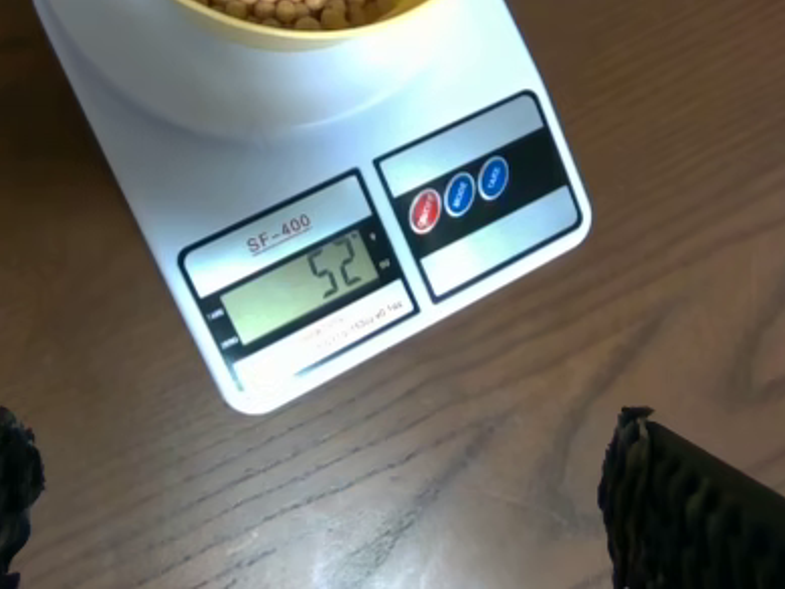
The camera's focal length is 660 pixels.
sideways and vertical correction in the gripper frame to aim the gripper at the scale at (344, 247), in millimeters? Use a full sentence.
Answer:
The in-plane displacement from the gripper axis to the scale at (344, 247) amounts to 5 millimeters to the right and 34 millimeters down.
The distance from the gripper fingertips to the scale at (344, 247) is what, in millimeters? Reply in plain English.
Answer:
Straight-line range from the fingertips to the scale at (344, 247): 134 millimeters.
